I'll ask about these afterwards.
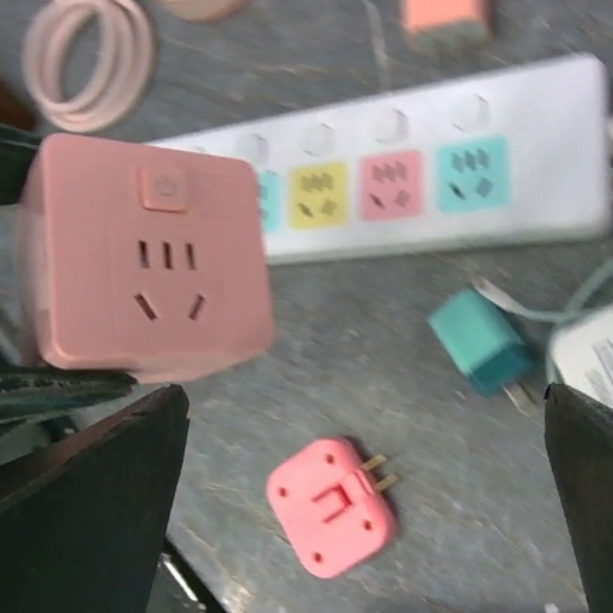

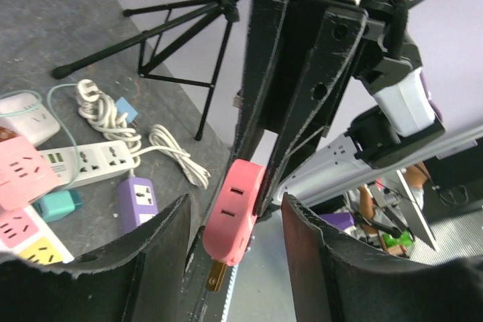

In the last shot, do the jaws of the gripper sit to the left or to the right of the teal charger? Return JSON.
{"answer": "right"}

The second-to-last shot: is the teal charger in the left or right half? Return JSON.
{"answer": "right"}

